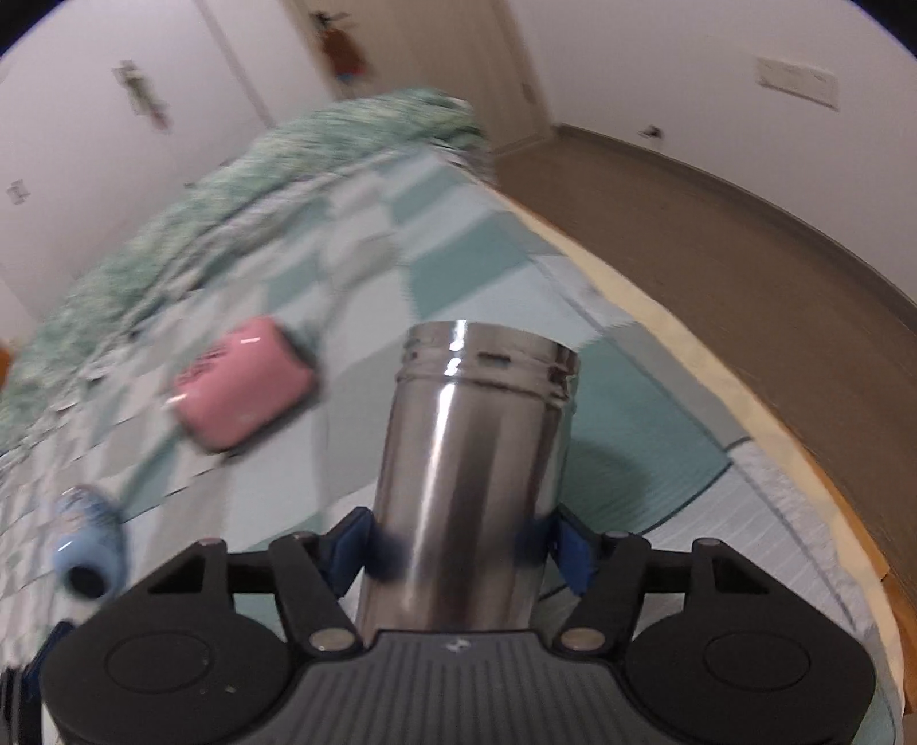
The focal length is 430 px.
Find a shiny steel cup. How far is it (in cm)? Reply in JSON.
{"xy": [470, 458], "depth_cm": 10.5}
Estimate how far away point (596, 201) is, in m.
1.285
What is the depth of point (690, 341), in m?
0.201
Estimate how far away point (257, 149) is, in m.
0.705
